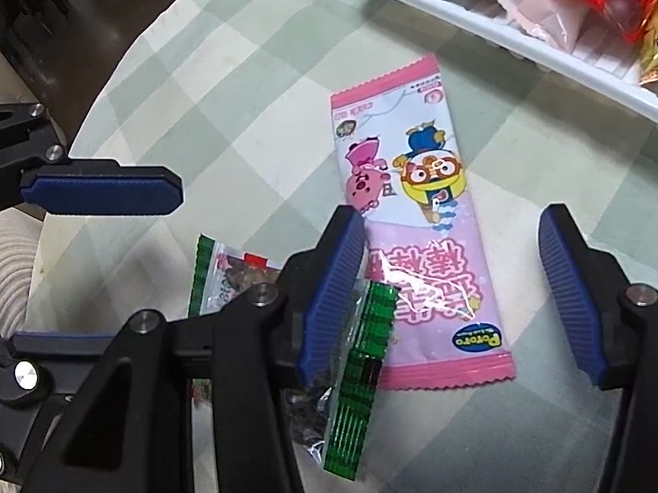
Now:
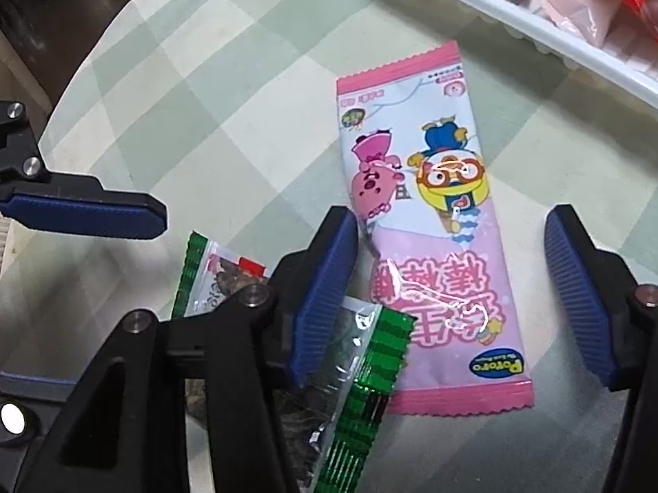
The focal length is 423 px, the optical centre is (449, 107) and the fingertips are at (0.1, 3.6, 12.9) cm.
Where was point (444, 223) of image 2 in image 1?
[426, 215]
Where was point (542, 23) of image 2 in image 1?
[512, 32]
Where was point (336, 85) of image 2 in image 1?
[331, 100]
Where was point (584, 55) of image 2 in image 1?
[547, 58]
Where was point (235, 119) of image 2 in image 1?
[244, 137]
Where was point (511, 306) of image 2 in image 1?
[489, 286]
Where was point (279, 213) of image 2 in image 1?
[286, 218]
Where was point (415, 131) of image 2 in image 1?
[399, 136]
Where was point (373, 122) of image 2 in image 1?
[363, 131]
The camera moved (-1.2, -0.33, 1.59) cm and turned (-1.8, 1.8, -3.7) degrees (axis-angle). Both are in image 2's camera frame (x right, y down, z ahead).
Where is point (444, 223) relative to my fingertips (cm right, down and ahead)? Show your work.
In image 1: (426, 215)
Lens distortion: small
Corrected for the turn = (426, 215) rotated by (1.8, -1.8, 3.7) degrees = (406, 199)
Parallax in x = 406 - 444 = -38 px
Pixels from centre = 406 - 449 = -43 px
Depth = (focal length * move right - pixels from centre * move ahead) / parallax = (423 * (-1.2) - (-43) * 1.59) / (-38) = (-507.6 - (-68.37)) / (-38) = -439.23 / (-38) = 11.6 cm
Right of the camera = (x - centre x) * depth / focal length = (444 - 449) * 11.6 / 423 = -0.1 cm
Down from the camera = (y - centre y) * depth / focal length = (223 - 107) * 11.6 / 423 = 3.2 cm
From the fingertips = (right, down, depth) - fingertips = (-0.1, 3.2, 11.6) - (0.1, 3.6, 12.9) = (-0.2, -0.4, -1.3) cm
Would closing now pinch that exact spot? yes
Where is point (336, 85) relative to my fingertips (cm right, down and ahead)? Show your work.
In image 1: (331, 100)
Lens distortion: small
Corrected for the turn = (331, 100) rotated by (1.8, -1.8, 3.7) degrees = (318, 78)
Parallax in x = 318 - 336 = -18 px
Pixels from centre = 318 - 449 = -131 px
Depth = (focal length * move right - pixels from centre * move ahead) / parallax = (423 * (-1.2) - (-131) * 1.59) / (-18) = (-507.6 - (-208.29)) / (-18) = -299.31 / (-18) = 16.6 cm
Right of the camera = (x - centre x) * depth / focal length = (336 - 449) * 16.6 / 423 = -4.4 cm
Down from the camera = (y - centre y) * depth / focal length = (85 - 107) * 16.6 / 423 = -0.9 cm
From the fingertips = (right, down, depth) - fingertips = (-4.4, -0.9, 16.6) - (0.1, 3.6, 12.9) = (-4.5, -4.5, 3.7) cm
Would closing now pinch that exact spot? no
